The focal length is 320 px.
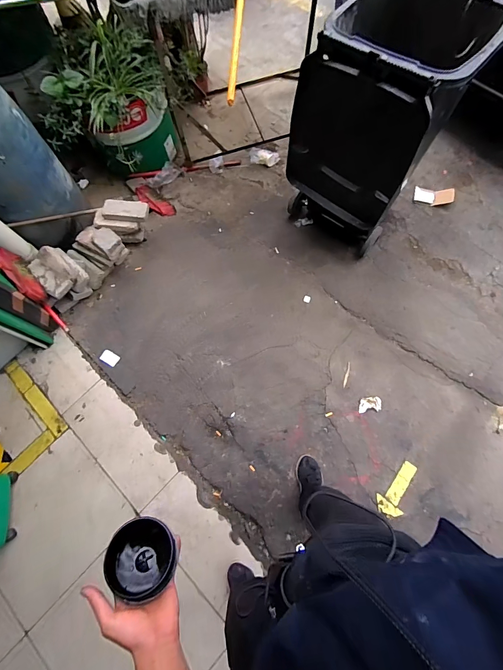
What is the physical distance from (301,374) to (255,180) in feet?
4.721

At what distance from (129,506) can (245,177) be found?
2.126 metres

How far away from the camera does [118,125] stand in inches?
73.09

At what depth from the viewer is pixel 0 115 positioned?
53.67 inches

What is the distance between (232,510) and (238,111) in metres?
2.681

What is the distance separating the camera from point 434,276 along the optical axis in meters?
1.991

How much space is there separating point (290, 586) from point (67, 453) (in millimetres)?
1420

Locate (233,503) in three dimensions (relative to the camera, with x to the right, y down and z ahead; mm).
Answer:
(-82, 758, 1470)

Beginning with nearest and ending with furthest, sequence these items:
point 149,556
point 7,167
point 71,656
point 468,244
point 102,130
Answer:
point 149,556 < point 71,656 < point 7,167 < point 102,130 < point 468,244

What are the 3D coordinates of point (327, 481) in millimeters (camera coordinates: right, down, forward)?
(348, 671, 1495)

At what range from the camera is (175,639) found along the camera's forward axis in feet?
1.520

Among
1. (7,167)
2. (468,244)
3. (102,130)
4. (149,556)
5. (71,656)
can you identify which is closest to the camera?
(149,556)

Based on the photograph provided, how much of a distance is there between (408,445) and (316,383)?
0.517 meters

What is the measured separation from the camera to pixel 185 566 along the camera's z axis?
1.308 m

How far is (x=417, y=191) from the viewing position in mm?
2169

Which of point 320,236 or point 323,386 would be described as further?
point 320,236

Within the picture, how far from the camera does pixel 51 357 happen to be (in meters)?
1.683

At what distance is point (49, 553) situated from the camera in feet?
4.504

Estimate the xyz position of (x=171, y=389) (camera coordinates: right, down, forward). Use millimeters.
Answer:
(-411, 281, 1663)

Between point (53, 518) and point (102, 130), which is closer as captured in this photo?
point (53, 518)

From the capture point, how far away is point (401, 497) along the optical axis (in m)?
1.484

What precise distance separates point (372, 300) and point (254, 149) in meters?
1.376

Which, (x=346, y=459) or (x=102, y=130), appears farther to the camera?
(x=102, y=130)
